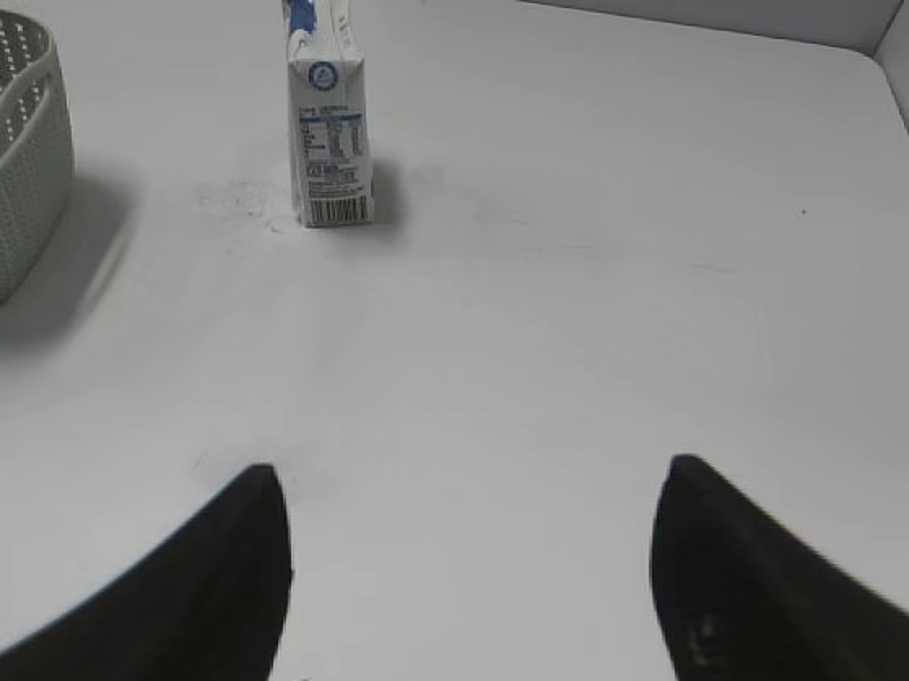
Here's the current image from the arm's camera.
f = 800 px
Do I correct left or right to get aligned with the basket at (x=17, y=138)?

left

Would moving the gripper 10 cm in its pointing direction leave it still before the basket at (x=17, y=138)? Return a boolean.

true

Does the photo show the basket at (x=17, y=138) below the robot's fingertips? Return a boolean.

false

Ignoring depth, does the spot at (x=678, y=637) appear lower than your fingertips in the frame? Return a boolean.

true

